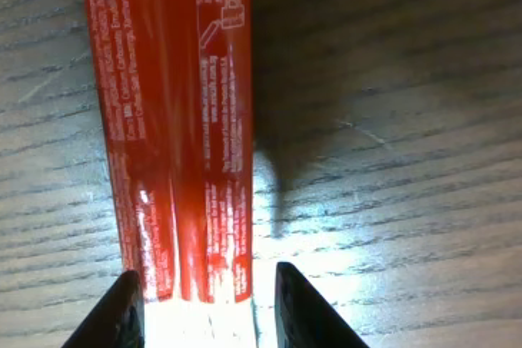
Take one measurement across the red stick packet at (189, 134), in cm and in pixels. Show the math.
Real span ≈ 2.9 cm
Endpoints: (106, 136), (251, 133)
Span in the image = sqrt((251 - 106)^2 + (136 - 133)^2) = 145 px
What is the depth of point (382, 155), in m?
0.10
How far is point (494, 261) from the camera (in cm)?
10.3
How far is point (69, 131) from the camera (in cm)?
9.9
